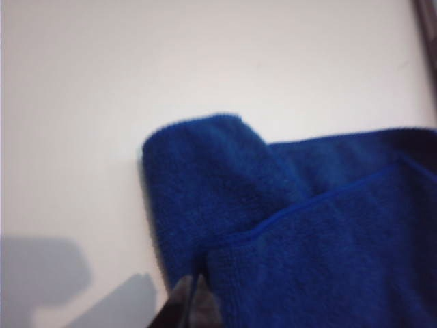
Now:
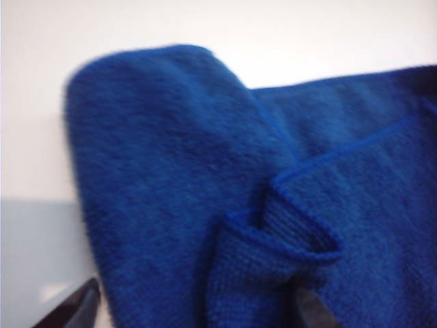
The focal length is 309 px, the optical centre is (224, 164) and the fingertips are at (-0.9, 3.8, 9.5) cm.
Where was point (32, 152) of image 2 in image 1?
[121, 187]
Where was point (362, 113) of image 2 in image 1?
[354, 162]
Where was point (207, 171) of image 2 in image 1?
[239, 203]
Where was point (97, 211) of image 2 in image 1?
[166, 229]
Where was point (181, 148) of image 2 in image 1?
[222, 186]
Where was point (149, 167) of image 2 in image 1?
[200, 199]
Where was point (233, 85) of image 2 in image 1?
[256, 142]
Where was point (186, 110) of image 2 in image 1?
[226, 160]
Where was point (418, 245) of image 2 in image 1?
[399, 266]
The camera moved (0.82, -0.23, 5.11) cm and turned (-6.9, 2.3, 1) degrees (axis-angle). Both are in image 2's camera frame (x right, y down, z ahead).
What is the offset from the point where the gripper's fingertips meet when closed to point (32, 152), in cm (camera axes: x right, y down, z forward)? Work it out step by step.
Same point in image 1: (121, 187)
Lens distortion: small
Without the rotation = (121, 187) rotated by (6.9, -2.3, -1) degrees = (107, 152)
Disparity in x = 107 - 32 = 75 px
Pixels from centre = 107 - 224 = -117 px
Depth = (focal length · move right - pixels from centre · move ahead) / disparity = (309 · 0.82 - (-117) · 5.11) / 75 = (253.38 - (-597.87)) / 75 = 851.25 / 75 = 11.3 cm
Right of the camera = (x - centre x) · depth / focal length = (32 - 224) · 11.3 / 309 = -7.0 cm
Down from the camera = (y - centre y) · depth / focal length = (152 - 164) · 11.3 / 309 = -0.4 cm
Offset = (right, down, depth) - fingertips = (-7.0, -0.4, 11.3) - (-0.9, 3.8, 9.5) = (-6.1, -4.2, 1.8) cm
Between the fingers? no
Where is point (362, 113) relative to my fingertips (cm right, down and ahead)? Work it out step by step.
Same point in image 1: (354, 162)
Lens distortion: small
Without the rotation = (354, 162) rotated by (6.9, -2.3, -1) degrees = (340, 123)
Disparity in x = 340 - 362 = -22 px
Pixels from centre = 340 - 224 = 116 px
Depth = (focal length · move right - pixels from centre · move ahead) / disparity = (309 · 0.82 - 116 · 5.11) / (-22) = (253.38 - 592.76) / (-22) = -339.38 / (-22) = 15.4 cm
Right of the camera = (x - centre x) · depth / focal length = (362 - 224) · 15.4 / 309 = 6.9 cm
Down from the camera = (y - centre y) · depth / focal length = (113 - 164) · 15.4 / 309 = -2.5 cm
Offset = (right, down, depth) - fingertips = (6.9, -2.5, 15.4) - (-0.9, 3.8, 9.5) = (7.8, -6.3, 5.9) cm
Between the fingers? no
